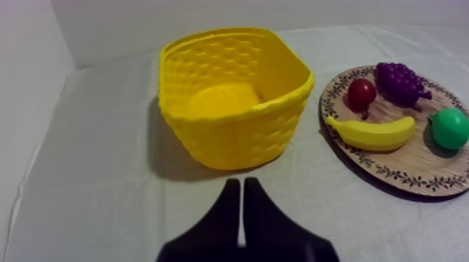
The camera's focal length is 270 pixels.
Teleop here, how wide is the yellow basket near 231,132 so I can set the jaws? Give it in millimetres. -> 176
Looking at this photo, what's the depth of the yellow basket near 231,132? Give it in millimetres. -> 297
